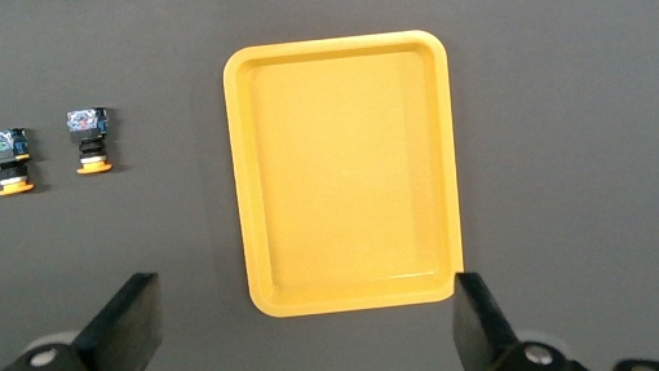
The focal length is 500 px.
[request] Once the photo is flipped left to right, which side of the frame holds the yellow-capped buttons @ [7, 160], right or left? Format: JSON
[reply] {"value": "right"}
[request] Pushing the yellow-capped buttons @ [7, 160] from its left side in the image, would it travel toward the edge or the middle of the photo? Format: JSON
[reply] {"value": "the middle"}
